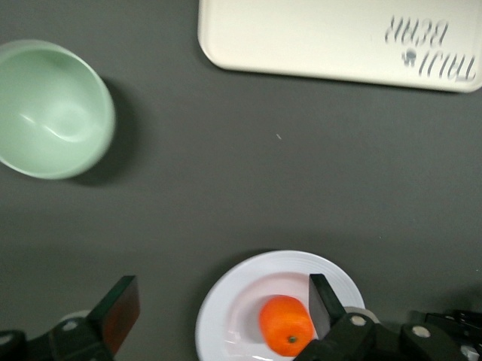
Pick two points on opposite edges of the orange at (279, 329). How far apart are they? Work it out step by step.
Physical span ~ 6.5 cm
Edge pixels: (266, 343), (304, 306)
Apparent span = sqrt((304 - 266)**2 + (343 - 306)**2) = 53 px
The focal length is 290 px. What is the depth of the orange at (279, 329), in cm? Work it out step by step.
Distance from the camera = focal length * physical span / apparent span = 290 * 6.5 / 53 = 35.6 cm
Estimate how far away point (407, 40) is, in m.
0.373
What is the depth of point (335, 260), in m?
0.404
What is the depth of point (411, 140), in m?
0.394
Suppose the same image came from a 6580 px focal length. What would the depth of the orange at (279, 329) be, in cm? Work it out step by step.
Distance from the camera = focal length * physical span / apparent span = 6580 * 6.5 / 53 = 807.0 cm
